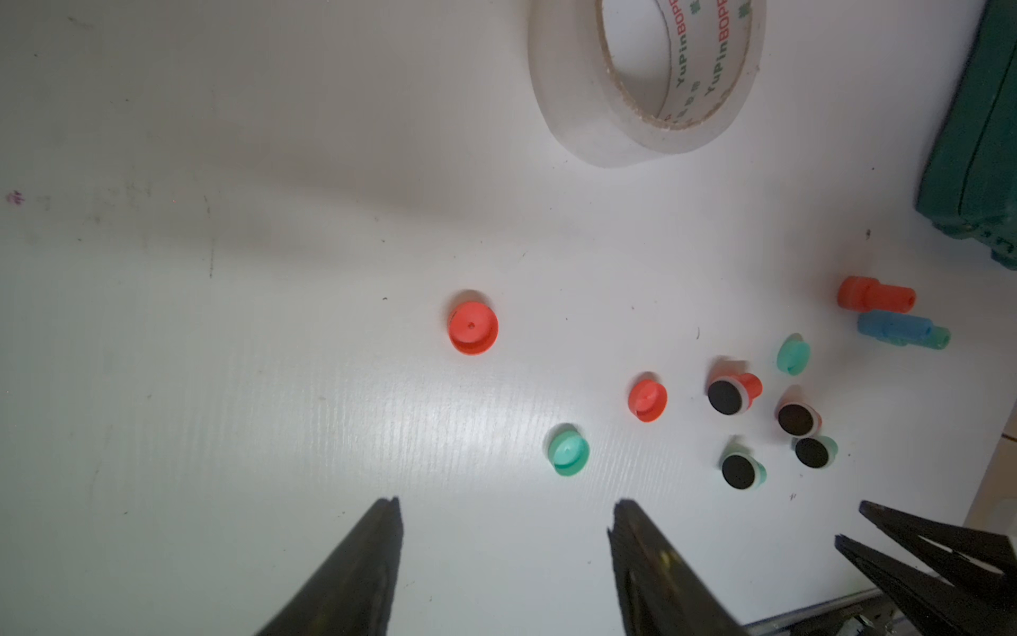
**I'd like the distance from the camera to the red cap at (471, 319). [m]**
About 0.187 meters.

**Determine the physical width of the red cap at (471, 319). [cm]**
Close to 2.6 centimeters.

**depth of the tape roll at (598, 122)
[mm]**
153 millimeters, roughly.

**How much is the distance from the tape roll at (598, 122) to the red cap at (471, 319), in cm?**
Around 10.4 centimeters, point to point.

